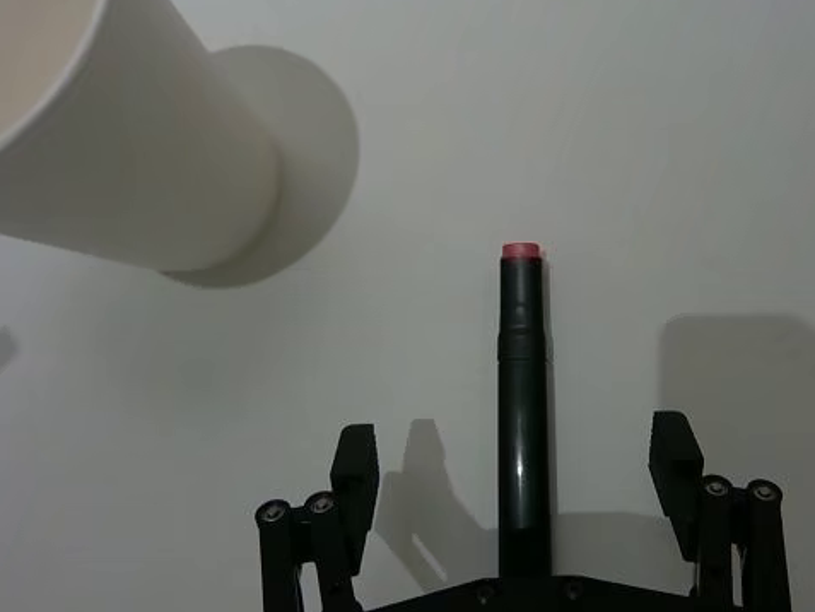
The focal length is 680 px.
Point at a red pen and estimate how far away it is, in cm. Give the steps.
Position in the image: (520, 346)
Edges: (497, 409), (548, 409)
Size in pixels = 548 - 497 = 51 px
Physical size ≈ 1.5 cm
Distance from the camera = focal length * physical size / size in pixels = 680 * 1.5 / 51 = 20.0 cm
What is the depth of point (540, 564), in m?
0.19
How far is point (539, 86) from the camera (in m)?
0.24
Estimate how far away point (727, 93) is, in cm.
23.4
